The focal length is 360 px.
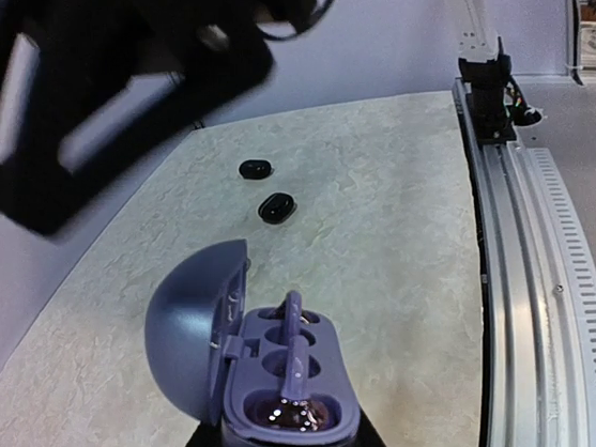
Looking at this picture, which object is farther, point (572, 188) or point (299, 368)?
point (572, 188)

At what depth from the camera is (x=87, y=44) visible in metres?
0.059

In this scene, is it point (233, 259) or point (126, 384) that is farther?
point (126, 384)

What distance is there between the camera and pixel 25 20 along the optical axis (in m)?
0.079

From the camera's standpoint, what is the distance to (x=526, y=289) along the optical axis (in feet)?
1.072

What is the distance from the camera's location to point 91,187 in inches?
2.83

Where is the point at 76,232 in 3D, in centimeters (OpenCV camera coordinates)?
(-45.9, 1.9, 66.0)

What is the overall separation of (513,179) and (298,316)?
481 mm

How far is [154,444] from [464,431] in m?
0.303

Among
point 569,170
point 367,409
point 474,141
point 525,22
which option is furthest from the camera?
point 525,22

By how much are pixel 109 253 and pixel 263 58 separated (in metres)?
0.637

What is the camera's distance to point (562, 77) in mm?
637

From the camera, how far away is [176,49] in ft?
0.260

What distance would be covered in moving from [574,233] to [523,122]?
27.9 cm

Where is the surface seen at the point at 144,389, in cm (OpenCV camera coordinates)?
(-17.9, 19.6, 37.2)

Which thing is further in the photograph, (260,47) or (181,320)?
(260,47)

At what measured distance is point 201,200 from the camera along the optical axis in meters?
0.663

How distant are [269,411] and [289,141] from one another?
0.705m

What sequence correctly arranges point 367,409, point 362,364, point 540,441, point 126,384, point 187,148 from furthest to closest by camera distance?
point 187,148 > point 126,384 > point 362,364 > point 367,409 > point 540,441

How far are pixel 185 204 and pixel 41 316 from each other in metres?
0.355

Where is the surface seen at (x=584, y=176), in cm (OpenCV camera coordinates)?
(41.3, -6.6, 41.0)

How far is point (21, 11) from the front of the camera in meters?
0.077

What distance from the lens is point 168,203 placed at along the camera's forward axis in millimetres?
696
